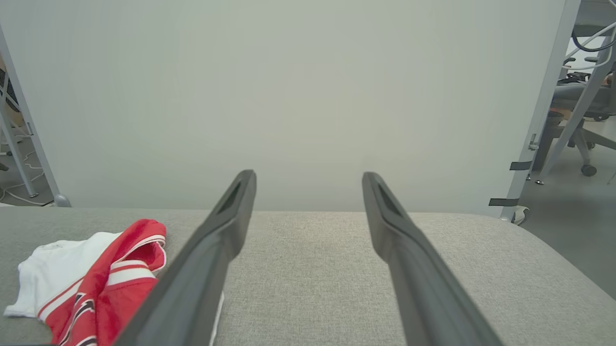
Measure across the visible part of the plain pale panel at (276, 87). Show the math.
Actual size ≈ 116.5 cm
Edges: (22, 87), (540, 87)
Apparent size = 540 − 22 = 518 px
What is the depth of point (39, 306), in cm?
25.2
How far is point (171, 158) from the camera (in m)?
0.66
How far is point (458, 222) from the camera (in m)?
0.42
